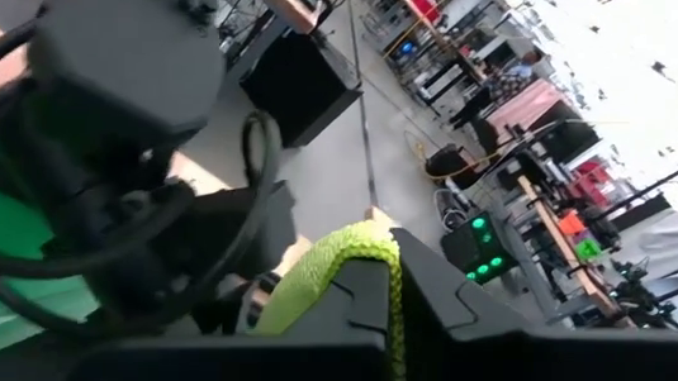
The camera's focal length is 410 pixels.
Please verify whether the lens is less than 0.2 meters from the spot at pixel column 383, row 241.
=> yes
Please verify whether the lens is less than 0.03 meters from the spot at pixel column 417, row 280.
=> no
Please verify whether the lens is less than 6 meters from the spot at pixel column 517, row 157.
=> yes
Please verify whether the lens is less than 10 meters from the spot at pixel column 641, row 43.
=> yes
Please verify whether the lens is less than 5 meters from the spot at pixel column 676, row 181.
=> yes
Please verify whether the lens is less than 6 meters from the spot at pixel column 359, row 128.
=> yes
